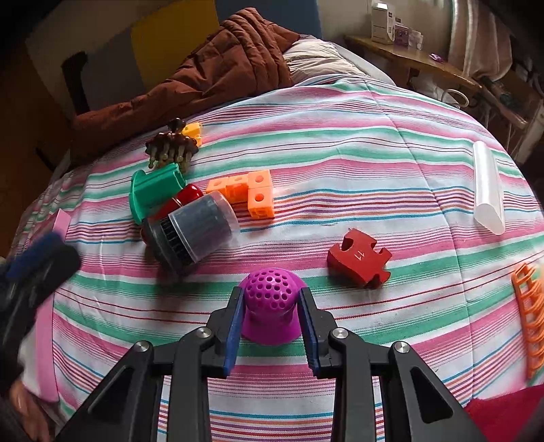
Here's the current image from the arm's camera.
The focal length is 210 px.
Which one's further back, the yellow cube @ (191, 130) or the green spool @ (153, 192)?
the yellow cube
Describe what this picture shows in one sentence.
A black gripper reaches over a bed with a striped cover, where several colourful plastic objects are scattered, with a rust-coloured blanket and a wooden side table in the background.
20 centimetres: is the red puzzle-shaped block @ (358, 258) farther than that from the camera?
no
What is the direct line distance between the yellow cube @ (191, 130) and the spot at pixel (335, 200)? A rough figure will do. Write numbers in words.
nineteen centimetres
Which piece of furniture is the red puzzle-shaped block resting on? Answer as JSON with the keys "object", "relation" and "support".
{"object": "red puzzle-shaped block", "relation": "on", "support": "bed"}
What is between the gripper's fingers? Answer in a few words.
a magenta object with a bumpy, rounded top
